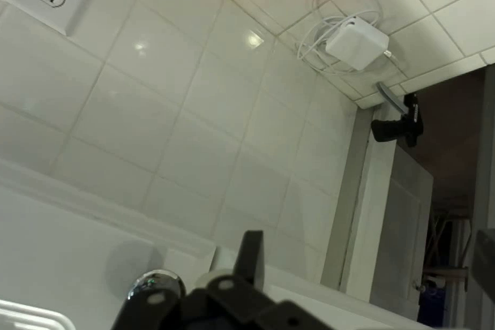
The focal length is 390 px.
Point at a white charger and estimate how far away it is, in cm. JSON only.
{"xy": [357, 42], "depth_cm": 64.0}
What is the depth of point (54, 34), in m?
0.476
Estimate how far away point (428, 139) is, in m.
2.588
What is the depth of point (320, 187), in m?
0.754
